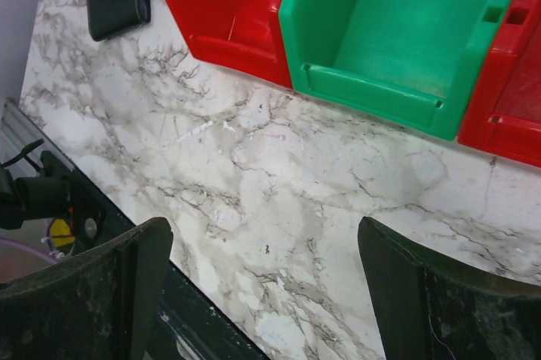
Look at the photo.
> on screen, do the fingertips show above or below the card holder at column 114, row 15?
below
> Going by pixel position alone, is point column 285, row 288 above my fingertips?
no
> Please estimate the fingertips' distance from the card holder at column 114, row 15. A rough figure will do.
around 39cm
